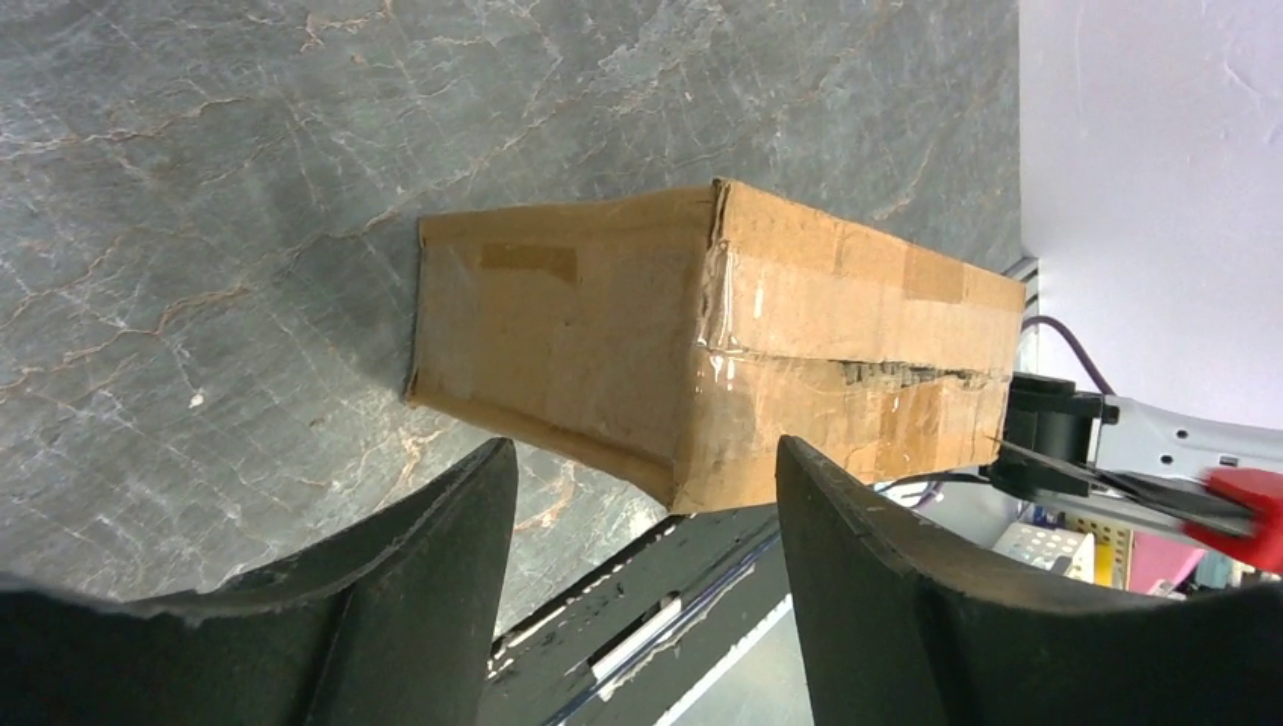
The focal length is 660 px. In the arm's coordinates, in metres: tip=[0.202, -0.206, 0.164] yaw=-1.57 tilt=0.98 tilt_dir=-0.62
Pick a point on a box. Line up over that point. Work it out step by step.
Box: pixel (666, 325)
Where the gripper would land: (392, 371)
Offset right in the image ≈ 0.009 m
Offset up in the image ≈ 0.027 m
Image right, in the arm's axes = (cos(yaw), sin(yaw)) = (cos(-1.57), sin(-1.57)) = (0.001, -1.000)
Image up, in the arm's axes = (-sin(yaw), cos(yaw)) = (1.000, 0.001)
Move = offset right * image right + offset up * image up = 0.009 * (0.001, -1.000) + 0.027 * (1.000, 0.001) = (0.027, -0.009) m
Goal = tip + move = (0.202, -0.206) + (0.027, -0.009) = (0.229, -0.215) m
Length of the move = sqrt(0.027^2 + (-0.009)^2) = 0.028 m
Lined up before moving (within 0.02 m)? 0.028 >= 0.02, so no
